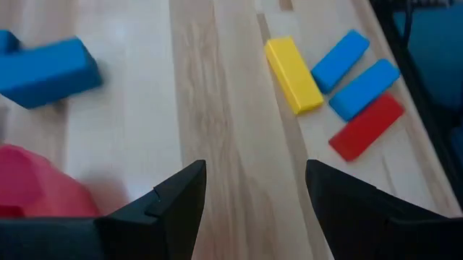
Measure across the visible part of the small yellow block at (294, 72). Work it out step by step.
Actual size ≈ 2.8 cm
Endpoints: (279, 80), (306, 66)
Apparent size = √((306 − 279)² + (80 − 66)²) = 30 px
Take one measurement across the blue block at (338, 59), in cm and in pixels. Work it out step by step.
Actual size ≈ 2.5 cm
Endpoints: (330, 51), (349, 69)
Apparent size = √((349 − 330)² + (69 − 51)²) = 26 px
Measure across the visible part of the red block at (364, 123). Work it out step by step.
Actual size ≈ 2.4 cm
Endpoints: (357, 116), (377, 137)
Apparent size = √((377 − 357)² + (137 − 116)²) = 29 px
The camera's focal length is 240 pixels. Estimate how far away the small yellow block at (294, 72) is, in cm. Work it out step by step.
Depth = focal length × actual size ÷ apparent size = 240 × 2.8 ÷ 30 = 22.4 cm
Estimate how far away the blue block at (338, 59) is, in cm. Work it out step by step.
Depth = focal length × actual size ÷ apparent size = 240 × 2.5 ÷ 26 = 23.1 cm
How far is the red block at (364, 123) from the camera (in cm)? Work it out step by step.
Depth = focal length × actual size ÷ apparent size = 240 × 2.4 ÷ 29 = 19.9 cm
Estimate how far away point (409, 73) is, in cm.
24.4
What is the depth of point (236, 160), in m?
0.193
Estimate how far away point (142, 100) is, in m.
0.200
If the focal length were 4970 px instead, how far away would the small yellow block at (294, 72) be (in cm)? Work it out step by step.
Depth = focal length × actual size ÷ apparent size = 4970 × 2.8 ÷ 30 = 463.9 cm
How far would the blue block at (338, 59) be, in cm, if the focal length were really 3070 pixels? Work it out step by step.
Depth = focal length × actual size ÷ apparent size = 3070 × 2.5 ÷ 26 = 295.2 cm
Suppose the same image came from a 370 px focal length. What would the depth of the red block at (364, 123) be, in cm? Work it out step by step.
Depth = focal length × actual size ÷ apparent size = 370 × 2.4 ÷ 29 = 30.6 cm
